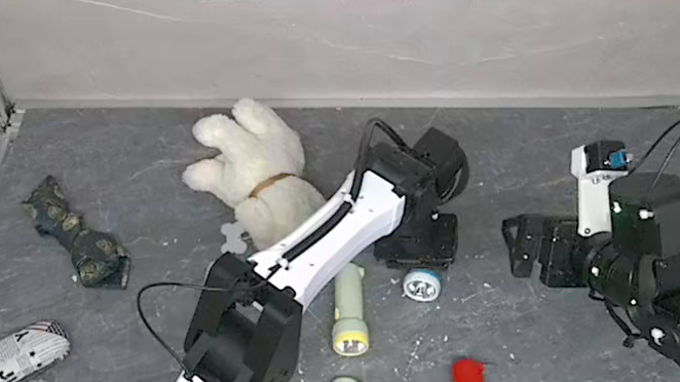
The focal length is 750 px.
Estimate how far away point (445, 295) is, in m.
1.008
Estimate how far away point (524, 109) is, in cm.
122.4
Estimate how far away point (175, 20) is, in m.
1.145
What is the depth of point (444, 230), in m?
0.946
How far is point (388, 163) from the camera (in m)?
0.798
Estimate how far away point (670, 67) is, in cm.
122.4
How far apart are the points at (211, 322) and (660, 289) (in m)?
0.388
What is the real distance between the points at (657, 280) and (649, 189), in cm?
7.6
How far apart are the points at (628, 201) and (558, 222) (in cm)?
11.2
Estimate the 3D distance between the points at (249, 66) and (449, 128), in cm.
33.8
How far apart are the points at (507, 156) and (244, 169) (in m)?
0.422
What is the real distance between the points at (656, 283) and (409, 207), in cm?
25.7
